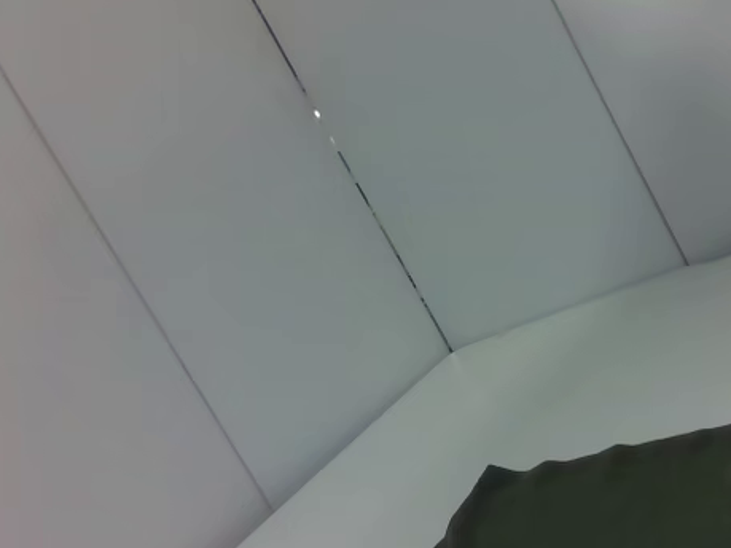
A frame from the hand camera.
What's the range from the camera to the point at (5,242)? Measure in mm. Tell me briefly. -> Somewhere near 1054 millimeters.
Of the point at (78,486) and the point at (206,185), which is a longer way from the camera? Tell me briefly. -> My answer is the point at (206,185).
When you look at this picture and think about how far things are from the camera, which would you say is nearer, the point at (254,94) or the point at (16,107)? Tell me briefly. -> the point at (16,107)
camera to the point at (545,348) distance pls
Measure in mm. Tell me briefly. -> Maybe 1156 millimeters.
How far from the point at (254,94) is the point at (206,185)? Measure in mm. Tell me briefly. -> Roughly 164 millimeters.
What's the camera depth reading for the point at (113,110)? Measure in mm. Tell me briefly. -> Roughly 1181 millimeters from the viewpoint.
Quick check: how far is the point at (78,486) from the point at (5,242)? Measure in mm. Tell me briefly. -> I'd say 270 millimeters.
